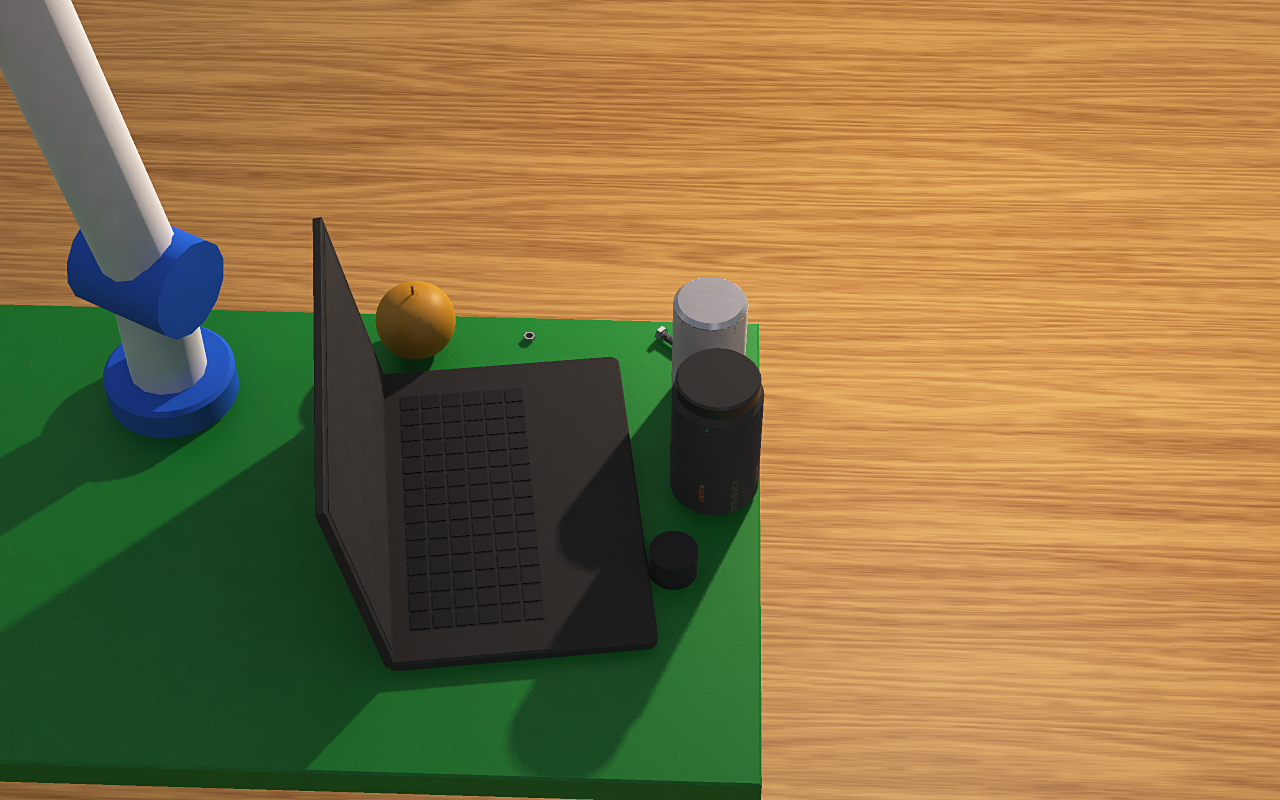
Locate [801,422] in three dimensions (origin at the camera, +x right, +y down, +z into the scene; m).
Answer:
(0.225, 0.031, 2.962)

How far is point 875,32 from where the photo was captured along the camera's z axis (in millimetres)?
3557

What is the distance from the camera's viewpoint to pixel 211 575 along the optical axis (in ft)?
5.96

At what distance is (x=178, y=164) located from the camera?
3326 millimetres

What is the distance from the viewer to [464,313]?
10.188 ft

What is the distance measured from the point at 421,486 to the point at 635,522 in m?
0.19

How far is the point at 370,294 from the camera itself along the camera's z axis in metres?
3.13

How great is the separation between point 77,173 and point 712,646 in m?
0.64

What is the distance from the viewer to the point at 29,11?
1.53 m

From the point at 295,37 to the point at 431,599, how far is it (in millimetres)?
1962

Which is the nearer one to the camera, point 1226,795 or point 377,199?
point 1226,795

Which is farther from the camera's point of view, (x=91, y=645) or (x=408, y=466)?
(x=408, y=466)

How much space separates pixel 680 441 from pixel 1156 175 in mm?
1737

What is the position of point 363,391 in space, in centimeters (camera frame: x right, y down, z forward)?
(-23.9, -0.7, 184.1)

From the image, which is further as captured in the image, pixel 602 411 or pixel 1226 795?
pixel 1226 795

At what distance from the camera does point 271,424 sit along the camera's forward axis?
1932 millimetres

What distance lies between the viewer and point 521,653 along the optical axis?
5.734 feet
